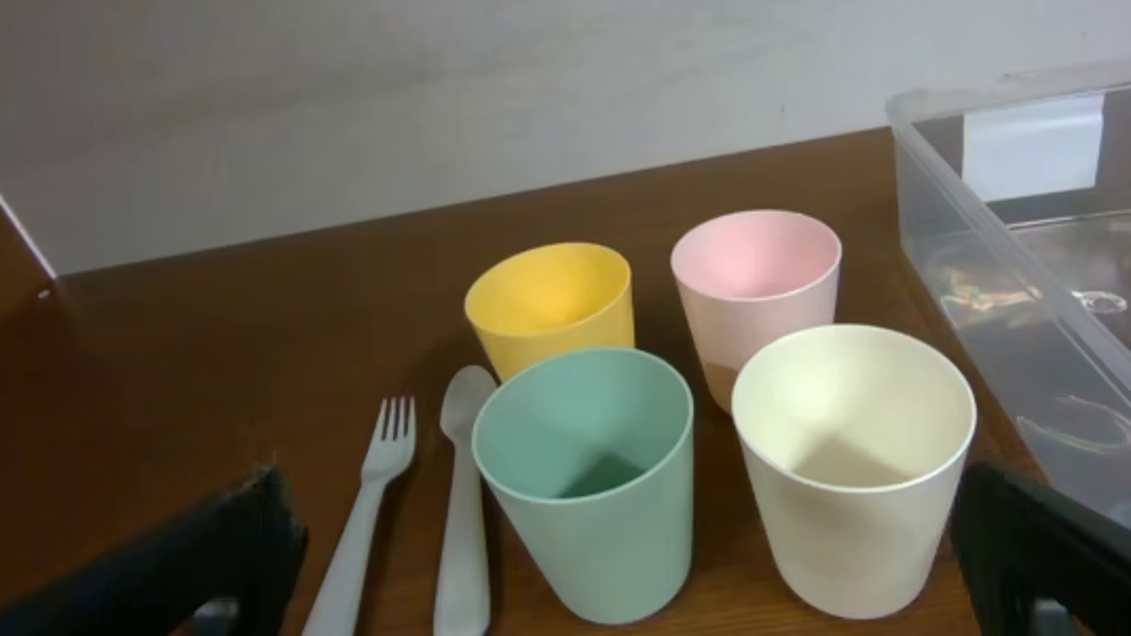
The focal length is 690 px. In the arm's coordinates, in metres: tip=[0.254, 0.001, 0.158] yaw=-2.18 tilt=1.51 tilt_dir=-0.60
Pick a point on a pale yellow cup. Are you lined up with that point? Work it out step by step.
Pale yellow cup: pixel (550, 298)
Spot straight below the gripper: below the image
Gap right in the image ≈ -0.061 m
Gap up in the image ≈ 0.229 m
Image right, in the arm's axes = (cos(yaw), sin(yaw)) = (cos(-2.18), sin(-2.18)) = (-0.572, -0.820)
Image up, in the arm's axes = (-sin(yaw), cos(yaw)) = (0.820, -0.572)
Move = gap right * image right + gap up * image up = -0.061 * (-0.572, -0.820) + 0.229 * (0.820, -0.572) = (0.223, -0.081) m
Goal = tip + move = (0.254, 0.001) + (0.223, -0.081) = (0.477, -0.080) m
Length of the move = sqrt(0.223^2 + (-0.081)^2) = 0.237 m
Lined up (within 0.02 m)? 0.237 >= 0.02, so no
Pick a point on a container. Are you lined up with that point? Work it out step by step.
Container: pixel (1104, 180)
Spot straight below the gripper: below the image
Gap right in the image ≈ 0.271 m
Gap up in the image ≈ 0.323 m
Image right, in the arm's axes = (cos(yaw), sin(yaw)) = (cos(-2.18), sin(-2.18)) = (-0.572, -0.820)
Image up, in the arm's axes = (-sin(yaw), cos(yaw)) = (0.820, -0.572)
Move = gap right * image right + gap up * image up = 0.271 * (-0.572, -0.820) + 0.323 * (0.820, -0.572) = (0.110, -0.407) m
Goal = tip + move = (0.254, 0.001) + (0.110, -0.407) = (0.364, -0.406) m
Length of the move = sqrt(0.110^2 + (-0.407)^2) = 0.422 m
Lined up (within 0.02 m)? 0.422 >= 0.02, so no
